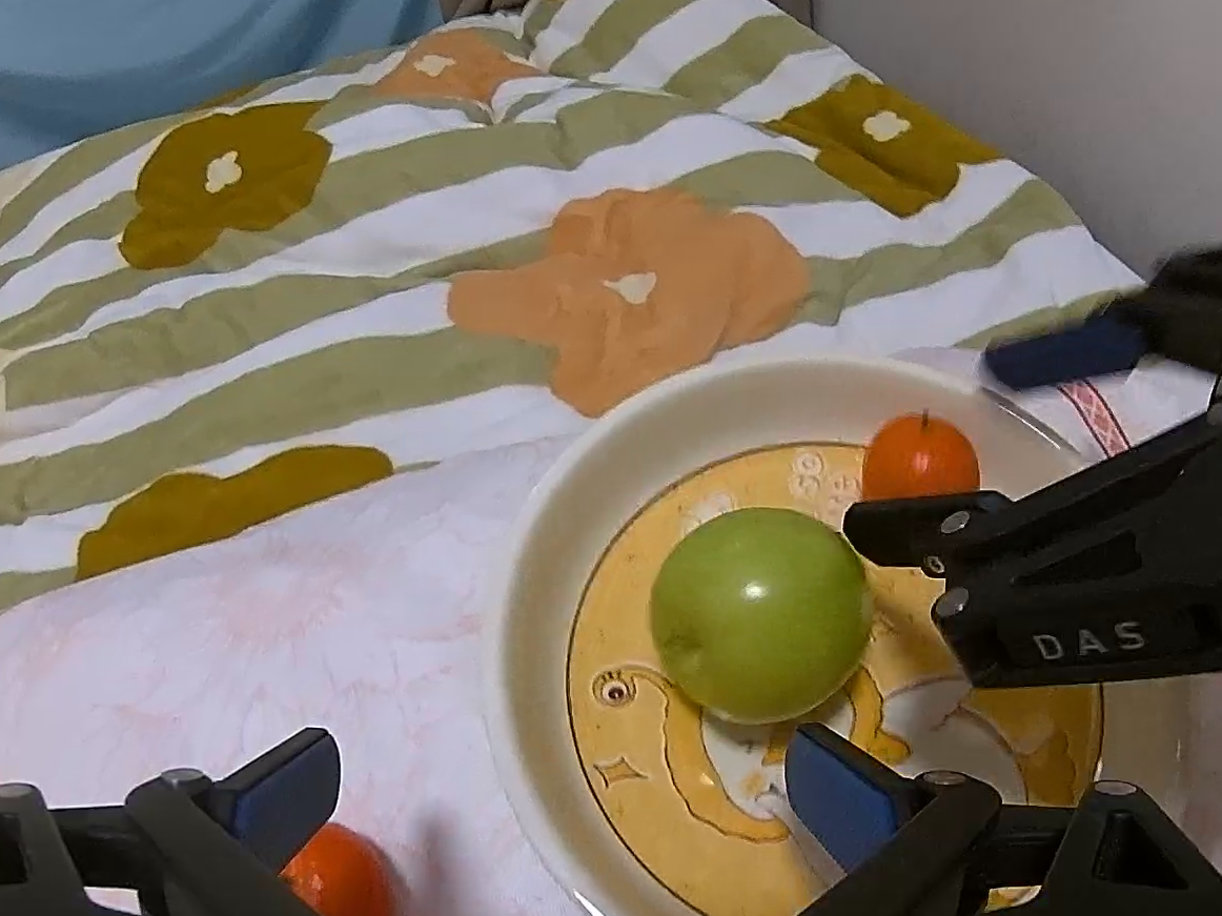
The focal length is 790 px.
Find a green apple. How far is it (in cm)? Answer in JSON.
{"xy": [760, 610], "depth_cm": 17.5}
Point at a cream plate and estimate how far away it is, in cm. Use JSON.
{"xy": [649, 805], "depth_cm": 19.5}
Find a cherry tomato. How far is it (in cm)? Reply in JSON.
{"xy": [918, 453], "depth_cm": 21.1}
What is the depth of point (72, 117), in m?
0.97
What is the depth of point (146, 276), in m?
0.66
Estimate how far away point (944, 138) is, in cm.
62.2
